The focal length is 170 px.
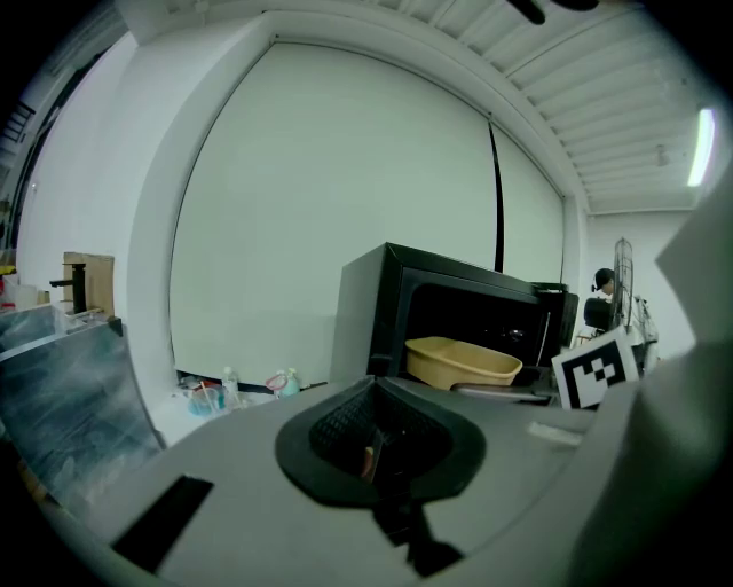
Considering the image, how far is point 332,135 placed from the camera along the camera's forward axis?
2.077ft

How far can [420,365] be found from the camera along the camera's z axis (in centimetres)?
22.8

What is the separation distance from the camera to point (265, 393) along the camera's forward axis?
2.252 feet

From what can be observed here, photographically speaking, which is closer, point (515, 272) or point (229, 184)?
point (229, 184)

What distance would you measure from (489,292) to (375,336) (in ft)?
0.523

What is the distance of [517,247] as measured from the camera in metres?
1.055

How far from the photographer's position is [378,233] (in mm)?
731

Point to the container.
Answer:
(462, 362)

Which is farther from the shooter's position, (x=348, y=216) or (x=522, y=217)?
(x=522, y=217)

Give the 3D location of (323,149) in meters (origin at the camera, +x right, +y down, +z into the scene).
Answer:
(-0.205, -0.640, 0.630)

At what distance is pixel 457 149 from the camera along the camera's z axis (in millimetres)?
843

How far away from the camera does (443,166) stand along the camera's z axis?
815 mm

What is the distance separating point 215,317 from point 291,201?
0.561m

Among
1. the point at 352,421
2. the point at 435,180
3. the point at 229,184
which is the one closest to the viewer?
the point at 352,421

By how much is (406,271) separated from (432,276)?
0.031 m

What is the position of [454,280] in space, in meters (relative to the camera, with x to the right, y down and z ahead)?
(0.093, -0.014, 0.178)

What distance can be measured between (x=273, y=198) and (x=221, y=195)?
234 millimetres

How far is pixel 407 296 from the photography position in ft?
0.537
